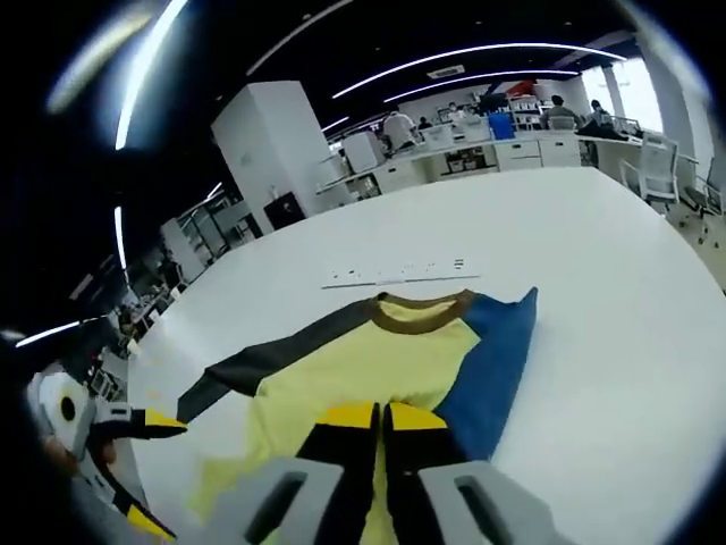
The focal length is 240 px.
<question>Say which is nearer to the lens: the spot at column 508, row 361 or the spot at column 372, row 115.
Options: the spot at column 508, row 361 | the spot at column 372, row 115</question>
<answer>the spot at column 508, row 361</answer>
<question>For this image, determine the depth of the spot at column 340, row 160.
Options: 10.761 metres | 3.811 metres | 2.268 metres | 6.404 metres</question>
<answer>2.268 metres</answer>
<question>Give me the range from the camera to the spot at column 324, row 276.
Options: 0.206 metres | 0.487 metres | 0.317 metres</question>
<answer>0.487 metres</answer>
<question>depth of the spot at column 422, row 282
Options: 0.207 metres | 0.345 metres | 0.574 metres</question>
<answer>0.345 metres</answer>
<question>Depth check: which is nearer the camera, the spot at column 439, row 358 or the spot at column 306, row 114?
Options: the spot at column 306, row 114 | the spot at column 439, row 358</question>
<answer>the spot at column 439, row 358</answer>
